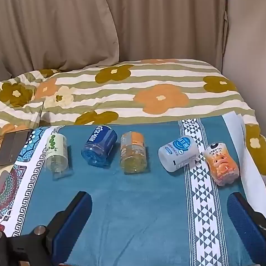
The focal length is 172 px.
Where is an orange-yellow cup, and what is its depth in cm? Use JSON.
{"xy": [133, 152], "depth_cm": 35.7}
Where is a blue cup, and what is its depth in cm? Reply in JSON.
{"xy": [99, 144], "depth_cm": 37.5}
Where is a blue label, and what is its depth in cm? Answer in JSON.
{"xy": [182, 143], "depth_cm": 36.5}
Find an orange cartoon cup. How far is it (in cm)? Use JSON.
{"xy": [221, 166], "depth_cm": 32.9}
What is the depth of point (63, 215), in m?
0.08
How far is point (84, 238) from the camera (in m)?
0.28
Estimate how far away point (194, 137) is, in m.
0.46
